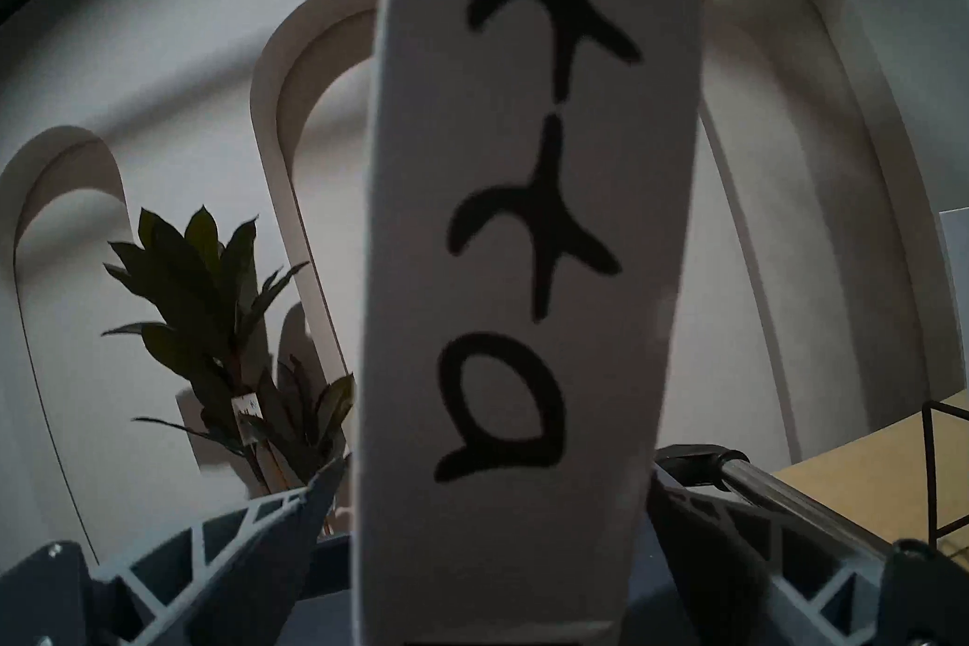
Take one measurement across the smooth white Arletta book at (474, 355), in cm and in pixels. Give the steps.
Real span ≈ 3.9 cm
Opposite edges: (360, 350), (667, 365)
Span in the image = √((667 − 360)² + (365 − 350)²) = 307 px
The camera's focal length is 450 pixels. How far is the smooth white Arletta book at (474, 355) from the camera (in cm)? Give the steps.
Distance = focal length × real span ÷ span in the image = 450 × 3.9 ÷ 307 = 5.7 cm
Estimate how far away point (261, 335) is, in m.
1.30
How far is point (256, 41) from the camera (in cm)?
124.2
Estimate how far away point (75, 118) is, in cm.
125.1
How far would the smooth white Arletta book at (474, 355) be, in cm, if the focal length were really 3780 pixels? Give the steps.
Distance = focal length × real span ÷ span in the image = 3780 × 3.9 ÷ 307 = 48.0 cm
